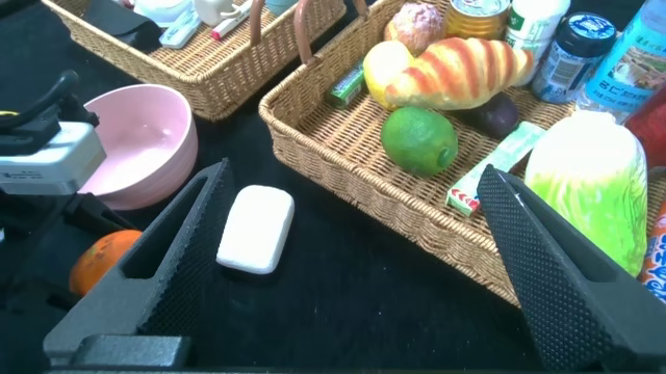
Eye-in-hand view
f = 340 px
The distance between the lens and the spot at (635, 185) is 26.1 centimetres.
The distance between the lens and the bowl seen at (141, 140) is 40.1 centimetres.
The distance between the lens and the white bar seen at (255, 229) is 32.4 centimetres.
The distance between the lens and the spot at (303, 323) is 29.4 centimetres.
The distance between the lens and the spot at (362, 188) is 31.7 centimetres.
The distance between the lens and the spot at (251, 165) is 39.3 centimetres.
